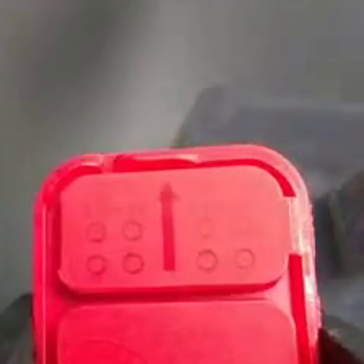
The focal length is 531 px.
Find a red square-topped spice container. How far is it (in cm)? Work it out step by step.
Location: (181, 340)
Edges: (34, 330), (317, 330)
Apparent size = 317 - 34 = 283 px
Actual size ~ 4.7 cm
Depth = focal length * actual size / apparent size = 531 * 4.7 / 283 = 8.8 cm
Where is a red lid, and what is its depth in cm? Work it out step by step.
Location: (77, 340)
Edges: (34, 331), (315, 331)
Apparent size = 315 - 34 = 281 px
Actual size ~ 4.7 cm
Depth = focal length * actual size / apparent size = 531 * 4.7 / 281 = 8.9 cm
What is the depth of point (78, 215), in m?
0.090
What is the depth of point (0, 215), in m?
0.331
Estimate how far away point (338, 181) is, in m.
0.373
